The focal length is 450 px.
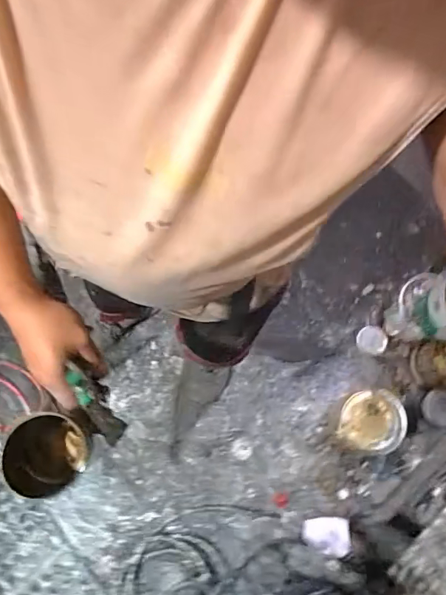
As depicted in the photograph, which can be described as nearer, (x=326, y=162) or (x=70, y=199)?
(x=326, y=162)

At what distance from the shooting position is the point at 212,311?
1.951 feet

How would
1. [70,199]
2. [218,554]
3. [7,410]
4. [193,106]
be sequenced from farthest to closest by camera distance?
[7,410] → [218,554] → [70,199] → [193,106]

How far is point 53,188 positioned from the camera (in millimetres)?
323

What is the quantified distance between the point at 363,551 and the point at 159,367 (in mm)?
734

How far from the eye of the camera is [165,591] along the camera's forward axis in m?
1.156

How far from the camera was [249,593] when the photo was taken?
1174mm

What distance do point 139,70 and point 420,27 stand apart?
135mm

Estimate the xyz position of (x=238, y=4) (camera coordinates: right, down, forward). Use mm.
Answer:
(7, -127, 194)

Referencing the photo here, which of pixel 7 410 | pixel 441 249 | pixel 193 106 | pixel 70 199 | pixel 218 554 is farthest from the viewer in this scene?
pixel 441 249

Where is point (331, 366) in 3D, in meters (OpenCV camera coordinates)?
(0.338, 0.214, 1.384)

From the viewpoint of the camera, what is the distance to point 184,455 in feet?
4.263

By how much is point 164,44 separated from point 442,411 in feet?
4.226

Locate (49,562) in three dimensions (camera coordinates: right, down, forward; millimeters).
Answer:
(-467, 713, 1199)

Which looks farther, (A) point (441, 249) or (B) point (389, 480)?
(A) point (441, 249)

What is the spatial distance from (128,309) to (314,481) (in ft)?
2.494

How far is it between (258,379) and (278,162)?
1.161 metres

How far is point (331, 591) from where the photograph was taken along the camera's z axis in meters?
1.040

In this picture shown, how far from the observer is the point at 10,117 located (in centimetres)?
27.2

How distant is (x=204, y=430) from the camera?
1.319 m

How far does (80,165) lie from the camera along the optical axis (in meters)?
0.299

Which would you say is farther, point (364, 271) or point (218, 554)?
point (364, 271)

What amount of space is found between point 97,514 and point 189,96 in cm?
126.7
